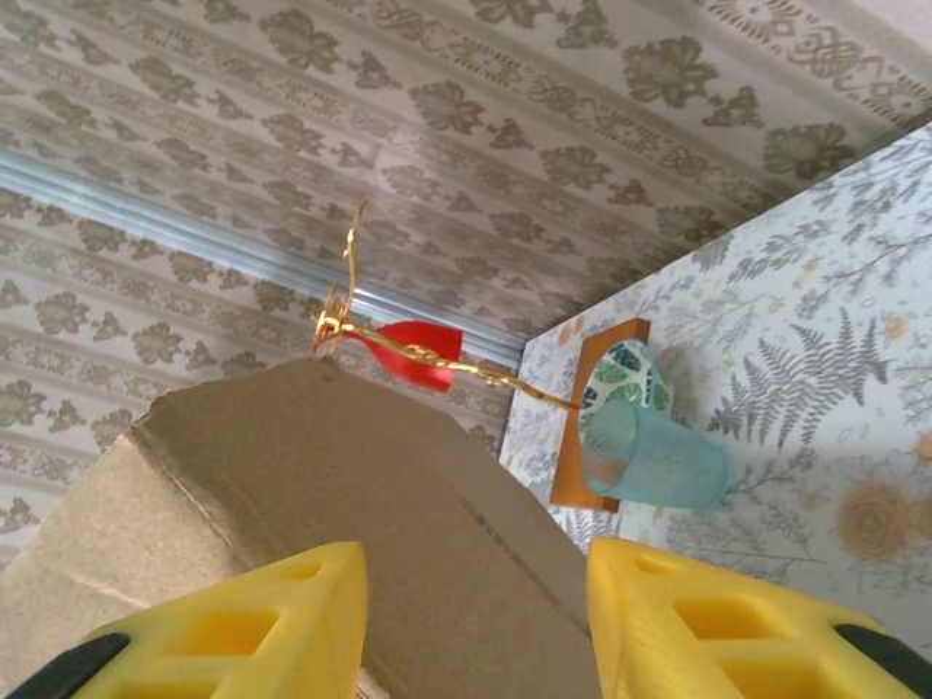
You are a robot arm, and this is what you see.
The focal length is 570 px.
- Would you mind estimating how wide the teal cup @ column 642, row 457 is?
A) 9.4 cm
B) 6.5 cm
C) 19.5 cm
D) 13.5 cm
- B
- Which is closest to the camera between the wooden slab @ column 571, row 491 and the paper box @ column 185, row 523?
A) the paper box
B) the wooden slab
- A
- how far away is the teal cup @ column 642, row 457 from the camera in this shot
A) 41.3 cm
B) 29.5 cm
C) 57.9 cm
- A
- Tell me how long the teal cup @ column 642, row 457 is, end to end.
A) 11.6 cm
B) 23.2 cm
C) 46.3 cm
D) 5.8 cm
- A
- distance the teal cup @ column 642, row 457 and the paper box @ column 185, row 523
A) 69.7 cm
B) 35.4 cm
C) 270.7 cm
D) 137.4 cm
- B
